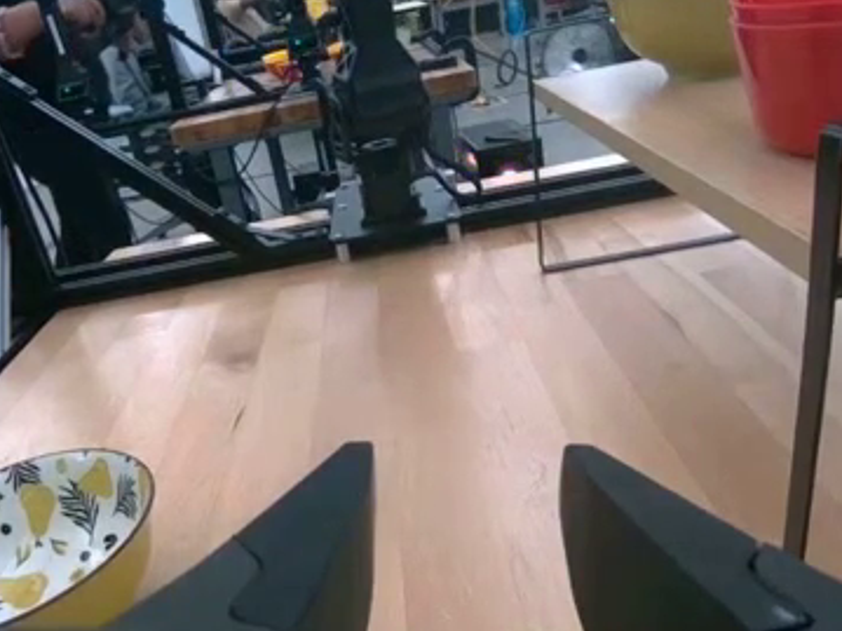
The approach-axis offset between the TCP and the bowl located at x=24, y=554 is 8.5 in.
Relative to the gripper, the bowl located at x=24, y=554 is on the left.
